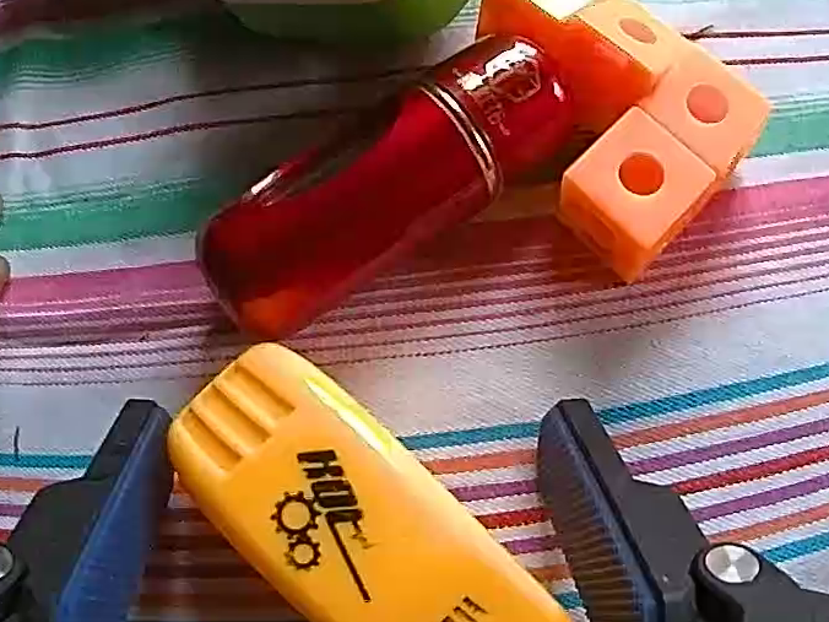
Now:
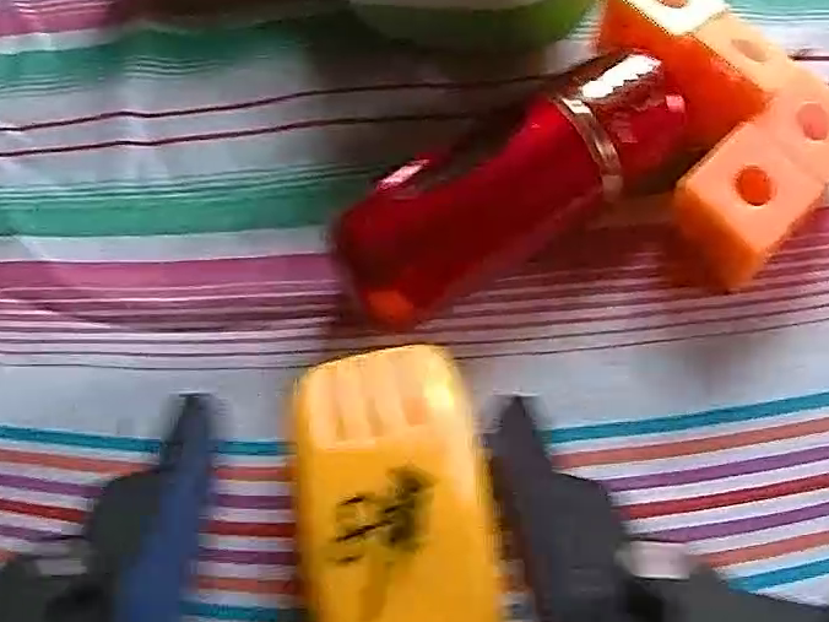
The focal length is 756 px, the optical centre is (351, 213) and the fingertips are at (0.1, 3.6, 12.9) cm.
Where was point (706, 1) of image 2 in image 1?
out of view
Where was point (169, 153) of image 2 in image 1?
[54, 164]
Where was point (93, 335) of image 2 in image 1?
out of view
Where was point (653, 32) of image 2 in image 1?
[535, 17]
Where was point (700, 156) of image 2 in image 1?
[588, 144]
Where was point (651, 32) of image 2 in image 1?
[534, 17]
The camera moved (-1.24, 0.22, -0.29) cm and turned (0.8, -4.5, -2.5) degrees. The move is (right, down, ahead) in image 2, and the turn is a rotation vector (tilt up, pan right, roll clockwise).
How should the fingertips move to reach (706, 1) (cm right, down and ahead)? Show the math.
In image 1: out of view, so can't triangulate
Depth by eye ≈ 14.0 cm
Right of the camera ≈ 7.4 cm
Down from the camera ≈ -4.4 cm
From the fingertips = (right, down, depth) - fingertips = (7.4, -4.4, 14.0) - (0.1, 3.6, 12.9) = (7.3, -8.0, 1.1) cm
Between the fingers? no
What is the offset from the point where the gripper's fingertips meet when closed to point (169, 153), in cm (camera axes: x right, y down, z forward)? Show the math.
In image 1: (54, 164)
Lens distortion: too large to triangulate
Depth by eye ≈ 16.9 cm
Right of the camera = (x - centre x) * depth / focal length = (169 - 351) * 16.9 / 756 = -4.1 cm
Down from the camera = (y - centre y) * depth / focal length = (153 - 213) * 16.9 / 756 = -1.3 cm
From the fingertips = (right, down, depth) - fingertips = (-4.1, -1.3, 16.9) - (0.1, 3.6, 12.9) = (-4.2, -4.9, 4.0) cm
Between the fingers? no
